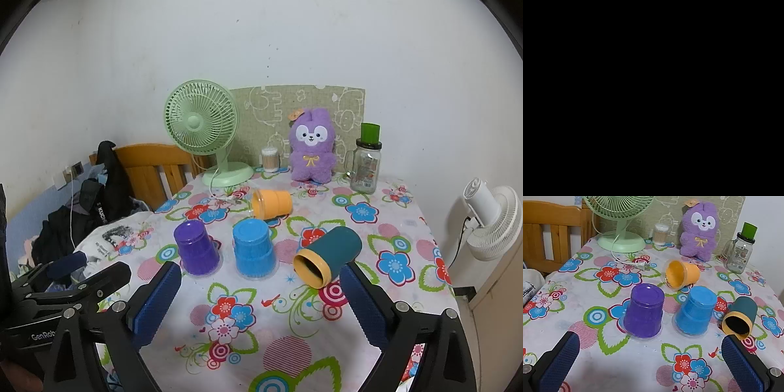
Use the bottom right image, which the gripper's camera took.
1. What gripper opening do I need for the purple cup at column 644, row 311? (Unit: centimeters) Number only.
5.9
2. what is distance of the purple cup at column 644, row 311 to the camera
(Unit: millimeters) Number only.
256
